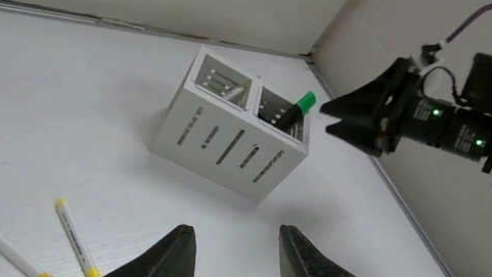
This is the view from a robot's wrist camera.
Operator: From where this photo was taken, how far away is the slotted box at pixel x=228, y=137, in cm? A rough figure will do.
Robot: It's roughly 54 centimeters from the lens.
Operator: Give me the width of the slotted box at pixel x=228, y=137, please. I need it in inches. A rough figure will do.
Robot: Roughly 8 inches.
